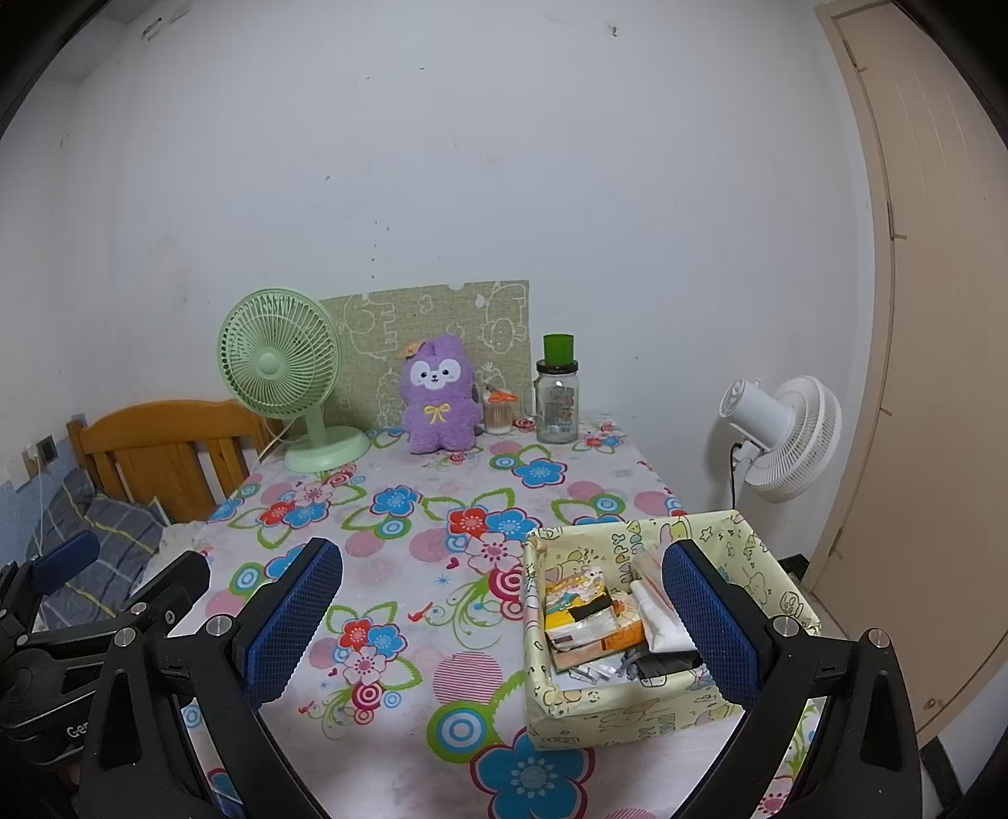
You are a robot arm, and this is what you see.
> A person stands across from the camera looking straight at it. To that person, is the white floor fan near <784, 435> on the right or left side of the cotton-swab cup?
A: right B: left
B
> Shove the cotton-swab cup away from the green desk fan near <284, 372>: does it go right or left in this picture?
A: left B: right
B
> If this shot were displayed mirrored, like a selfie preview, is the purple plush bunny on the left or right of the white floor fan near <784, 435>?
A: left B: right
B
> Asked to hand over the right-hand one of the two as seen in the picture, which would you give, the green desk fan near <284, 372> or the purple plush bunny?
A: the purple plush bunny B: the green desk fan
A
